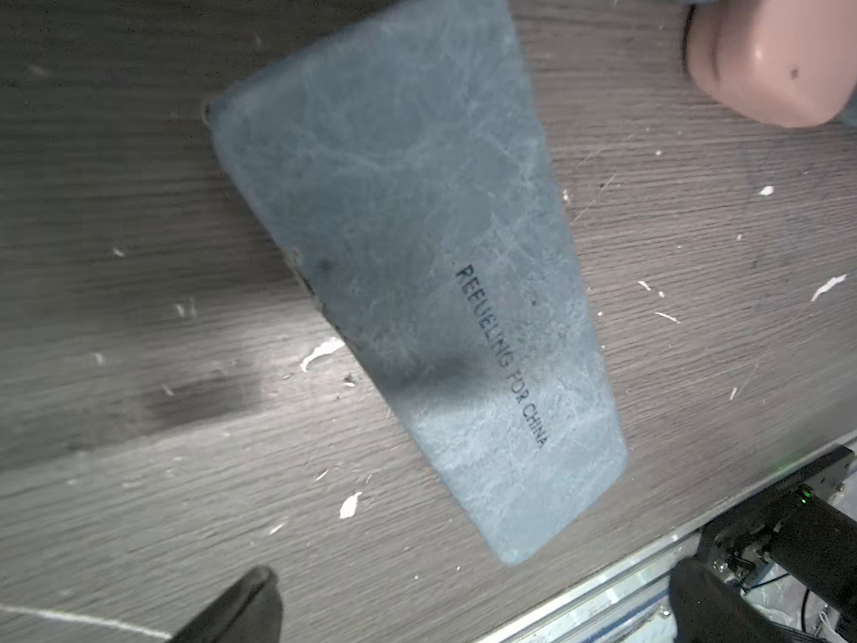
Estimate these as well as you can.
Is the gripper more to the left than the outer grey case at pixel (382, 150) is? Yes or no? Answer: No
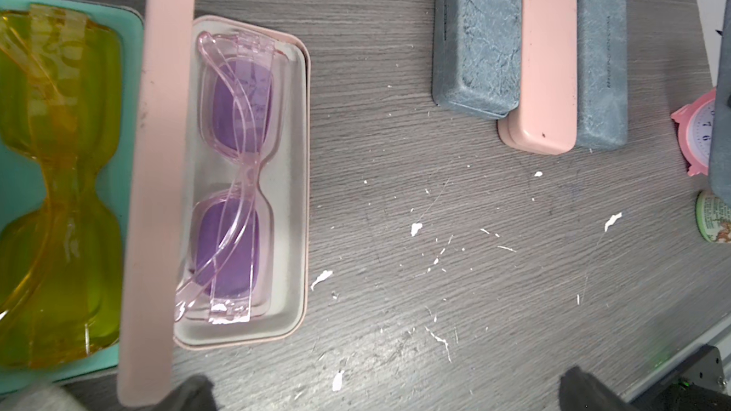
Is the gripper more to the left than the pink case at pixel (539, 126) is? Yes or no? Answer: Yes
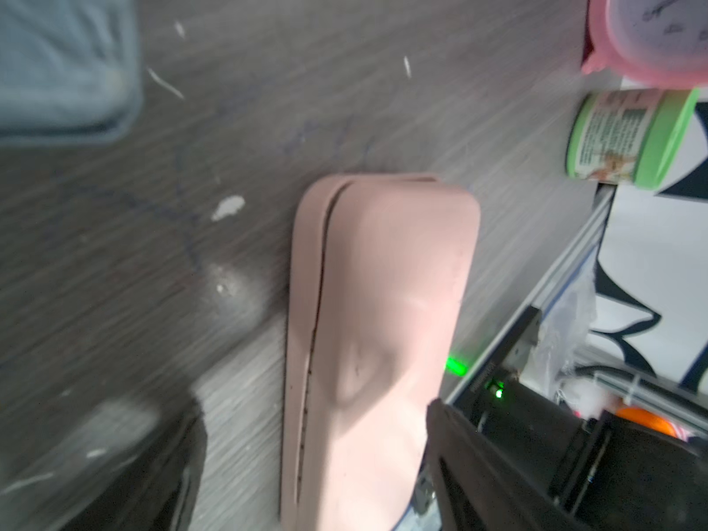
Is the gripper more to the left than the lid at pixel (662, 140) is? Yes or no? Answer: Yes
